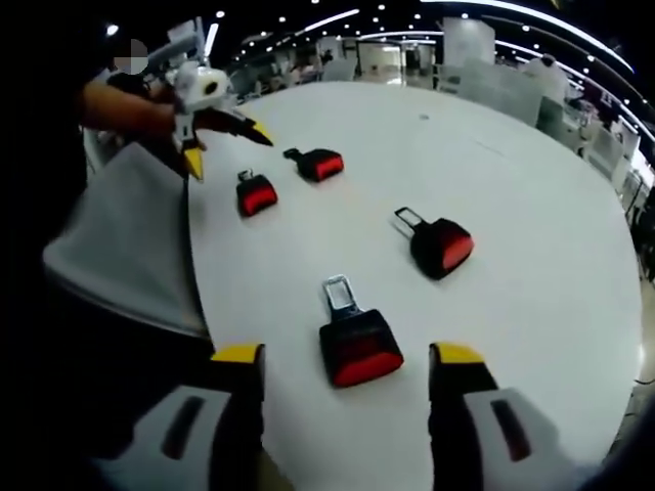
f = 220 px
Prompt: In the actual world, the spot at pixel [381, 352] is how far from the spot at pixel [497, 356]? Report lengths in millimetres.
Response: 107 millimetres

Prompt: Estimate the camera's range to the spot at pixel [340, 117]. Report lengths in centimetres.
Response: 52.9 centimetres

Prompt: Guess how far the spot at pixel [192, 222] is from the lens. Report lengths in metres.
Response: 0.294 metres

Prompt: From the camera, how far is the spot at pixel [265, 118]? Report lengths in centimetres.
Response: 67.8 centimetres

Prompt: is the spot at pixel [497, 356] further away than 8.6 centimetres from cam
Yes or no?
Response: yes

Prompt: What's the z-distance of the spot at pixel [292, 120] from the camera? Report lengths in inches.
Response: 22.8 inches

